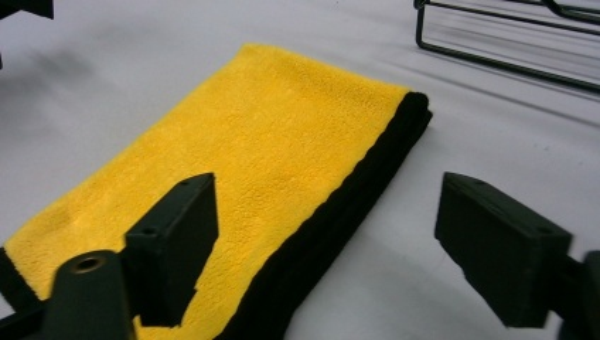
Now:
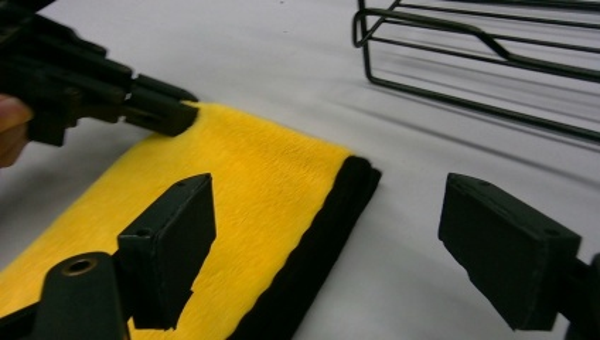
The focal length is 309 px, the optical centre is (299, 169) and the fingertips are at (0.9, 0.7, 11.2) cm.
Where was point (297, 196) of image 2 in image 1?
[360, 124]
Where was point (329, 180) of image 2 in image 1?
[391, 111]
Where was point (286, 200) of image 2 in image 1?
[349, 128]
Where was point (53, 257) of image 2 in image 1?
[135, 166]
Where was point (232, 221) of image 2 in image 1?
[301, 142]
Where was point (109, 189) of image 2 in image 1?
[183, 116]
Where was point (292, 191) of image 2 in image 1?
[355, 121]
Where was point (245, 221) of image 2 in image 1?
[313, 142]
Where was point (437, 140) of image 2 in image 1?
[481, 96]
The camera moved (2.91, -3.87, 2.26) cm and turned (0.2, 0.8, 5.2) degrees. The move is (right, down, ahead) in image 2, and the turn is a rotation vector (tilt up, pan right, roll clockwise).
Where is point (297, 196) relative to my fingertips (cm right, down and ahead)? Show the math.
Match in image 1: (360, 124)
Lens distortion: small
With the camera's turn undone = (360, 124) rotated by (-0.2, -0.8, -5.2) degrees = (351, 120)
Parallax in y = 120 - 196 = -76 px
Pixels from centre = 120 - 169 = -49 px
Depth = (focal length * move down - pixels from centre * move ahead) / parallax = (309 * (-3.87) - (-49) * 2.26) / (-76) = (-1195.83 - (-110.74)) / (-76) = -1085.09 / (-76) = 14.3 cm
Right of the camera = (x - centre x) * depth / focal length = (297 - 299) * 14.3 / 309 = -0.1 cm
Down from the camera = (y - centre y) * depth / focal length = (196 - 169) * 14.3 / 309 = 1.2 cm
From the fingertips = (right, down, depth) - fingertips = (-0.1, 1.2, 14.3) - (0.9, 0.7, 11.2) = (-1.0, 0.5, 3.1) cm
Would the fingertips close on that exact spot? no
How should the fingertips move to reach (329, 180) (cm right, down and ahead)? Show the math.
Match in image 1: (391, 111)
Lens distortion: small
With the camera's turn undone = (391, 111) rotated by (-0.2, -0.8, -5.2) degrees = (381, 104)
Parallax in y = 104 - 180 = -76 px
Pixels from centre = 104 - 169 = -65 px
Depth = (focal length * move down - pixels from centre * move ahead) / parallax = (309 * (-3.87) - (-65) * 2.26) / (-76) = (-1195.83 - (-146.9)) / (-76) = -1048.93 / (-76) = 13.8 cm
Right of the camera = (x - centre x) * depth / focal length = (329 - 299) * 13.8 / 309 = 1.3 cm
Down from the camera = (y - centre y) * depth / focal length = (180 - 169) * 13.8 / 309 = 0.5 cm
From the fingertips = (right, down, depth) - fingertips = (1.3, 0.5, 13.8) - (0.9, 0.7, 11.2) = (0.4, -0.2, 2.6) cm
Would the fingertips close on that exact spot? no
